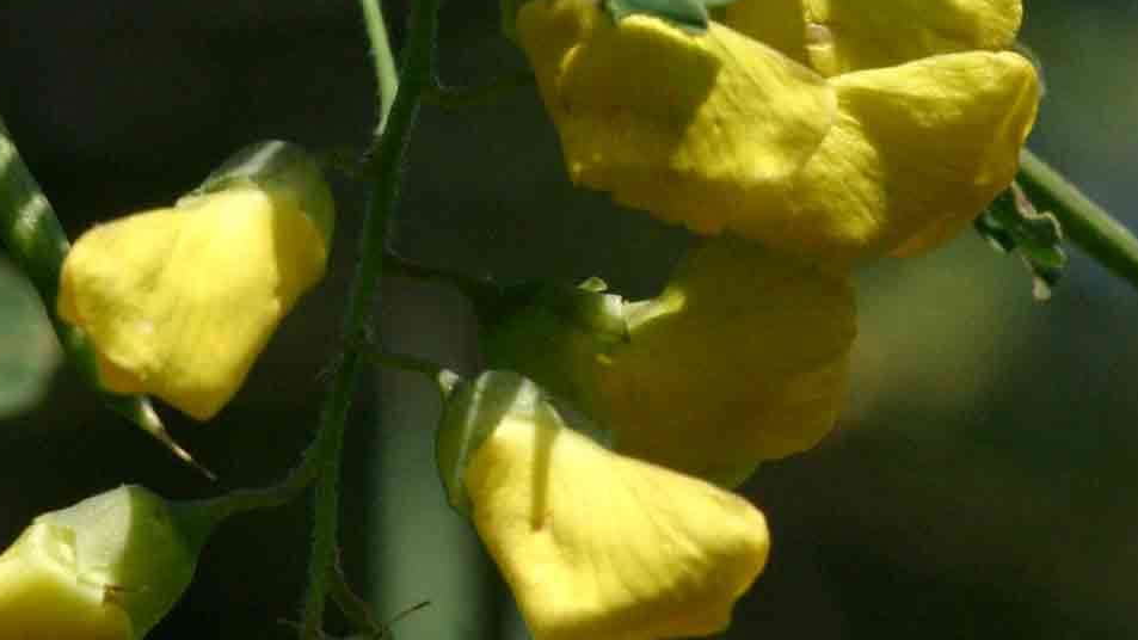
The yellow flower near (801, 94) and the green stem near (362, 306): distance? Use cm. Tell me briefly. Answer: I'd say 1.7 centimetres.
